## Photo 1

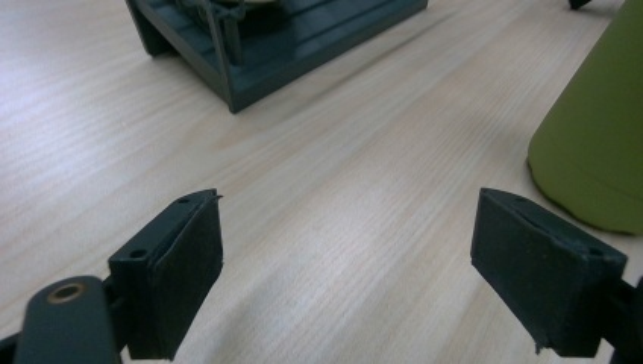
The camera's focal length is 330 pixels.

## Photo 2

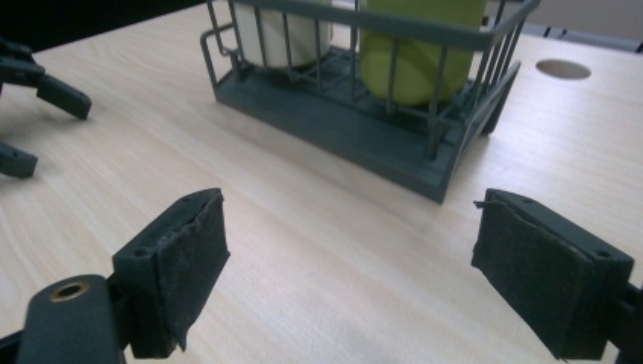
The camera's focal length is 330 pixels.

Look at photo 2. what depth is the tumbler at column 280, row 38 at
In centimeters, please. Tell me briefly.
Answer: About 23.5 centimetres from the camera.
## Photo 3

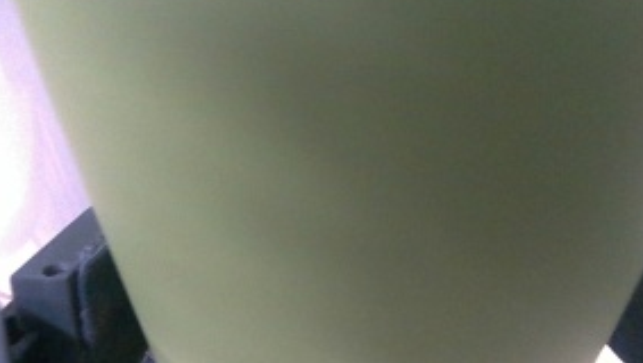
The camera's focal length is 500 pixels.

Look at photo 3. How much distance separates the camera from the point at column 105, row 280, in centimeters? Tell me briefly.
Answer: Looks like 7.1 centimetres.
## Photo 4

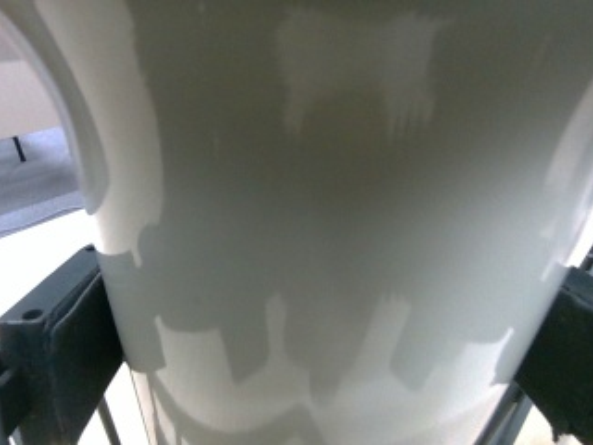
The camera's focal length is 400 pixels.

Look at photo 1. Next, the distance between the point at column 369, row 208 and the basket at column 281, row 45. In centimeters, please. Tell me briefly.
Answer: About 12.4 centimetres.
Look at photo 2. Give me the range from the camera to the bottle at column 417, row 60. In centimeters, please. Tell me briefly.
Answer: 18.0 centimetres.
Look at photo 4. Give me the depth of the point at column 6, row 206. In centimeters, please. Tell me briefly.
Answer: 154.0 centimetres, roughly.
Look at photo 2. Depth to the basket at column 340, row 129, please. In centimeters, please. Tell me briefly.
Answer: Maybe 24.5 centimetres.
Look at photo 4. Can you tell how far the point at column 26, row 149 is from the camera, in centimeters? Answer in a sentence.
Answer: The depth is 197.2 centimetres.
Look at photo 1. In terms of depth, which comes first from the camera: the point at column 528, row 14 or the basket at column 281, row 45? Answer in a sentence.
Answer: The basket at column 281, row 45 sits closer.
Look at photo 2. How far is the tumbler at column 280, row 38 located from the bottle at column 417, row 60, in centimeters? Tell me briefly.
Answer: Roughly 10.5 centimetres in a straight line.
